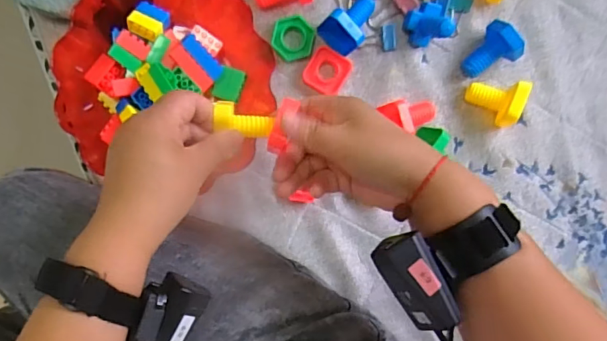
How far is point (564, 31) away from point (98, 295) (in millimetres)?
534

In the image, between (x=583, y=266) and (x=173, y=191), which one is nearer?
(x=173, y=191)

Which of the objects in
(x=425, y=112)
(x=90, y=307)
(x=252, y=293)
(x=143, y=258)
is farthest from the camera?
(x=425, y=112)

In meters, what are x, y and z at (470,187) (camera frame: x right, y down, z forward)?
(0.110, 0.013, 0.334)

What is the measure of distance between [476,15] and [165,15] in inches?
12.51

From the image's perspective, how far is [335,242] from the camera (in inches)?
20.58

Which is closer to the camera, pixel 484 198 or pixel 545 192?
pixel 484 198

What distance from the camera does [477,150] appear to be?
55.4cm

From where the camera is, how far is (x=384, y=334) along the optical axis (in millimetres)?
429

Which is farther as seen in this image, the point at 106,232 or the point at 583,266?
the point at 583,266

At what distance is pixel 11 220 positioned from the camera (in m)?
0.388

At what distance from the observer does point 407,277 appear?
12.89 inches

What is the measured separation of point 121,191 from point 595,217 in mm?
518

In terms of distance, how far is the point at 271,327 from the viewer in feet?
1.231

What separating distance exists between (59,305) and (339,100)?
24.5 cm

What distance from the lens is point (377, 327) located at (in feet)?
1.395

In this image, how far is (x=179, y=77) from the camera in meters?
0.461

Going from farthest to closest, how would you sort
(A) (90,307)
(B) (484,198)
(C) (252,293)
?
(C) (252,293)
(B) (484,198)
(A) (90,307)

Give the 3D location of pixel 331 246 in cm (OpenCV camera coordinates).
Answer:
(2.9, 8.5, 52.2)

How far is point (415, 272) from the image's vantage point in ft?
1.057

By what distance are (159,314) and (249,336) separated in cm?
9.4

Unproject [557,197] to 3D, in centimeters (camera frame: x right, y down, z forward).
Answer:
(27.9, 3.4, 56.3)

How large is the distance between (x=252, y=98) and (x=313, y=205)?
0.434 ft
